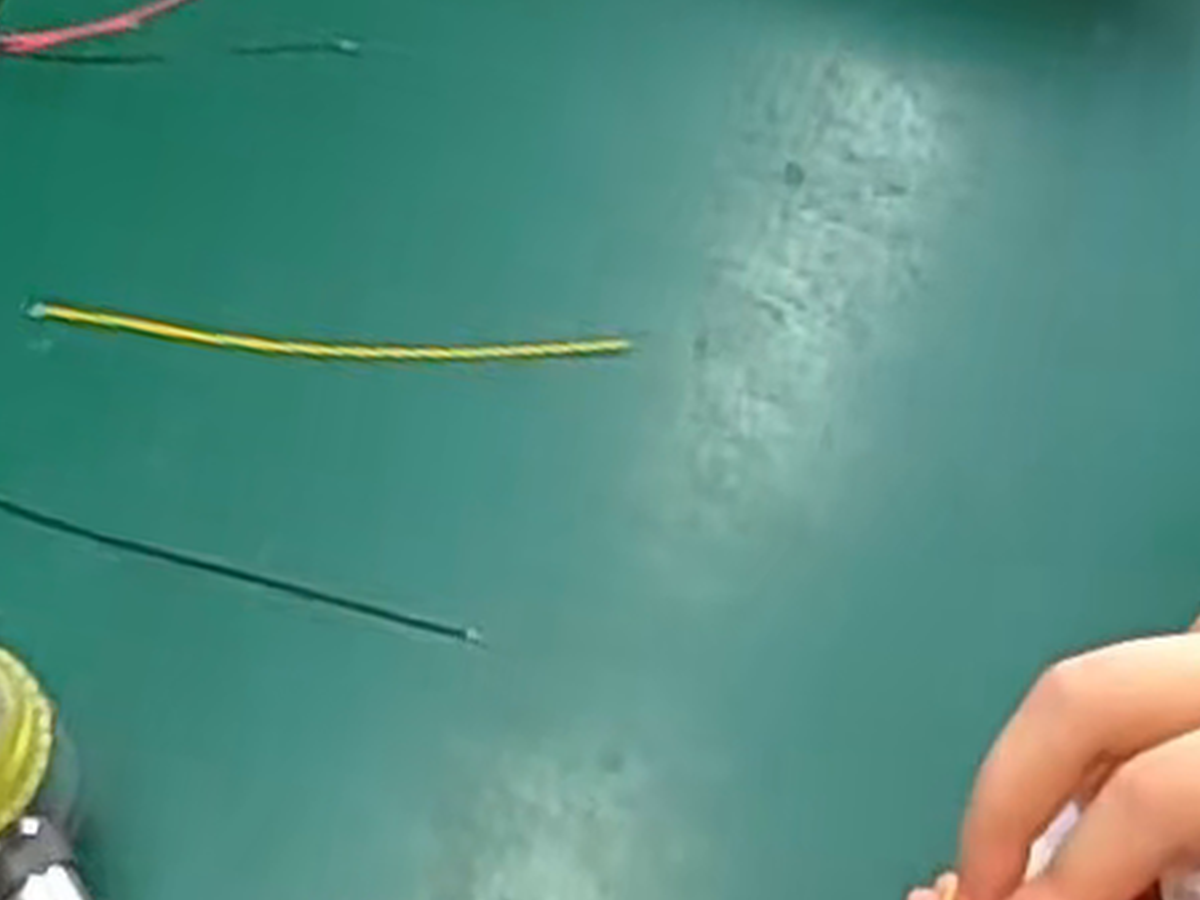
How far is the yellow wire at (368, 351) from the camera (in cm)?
39.9
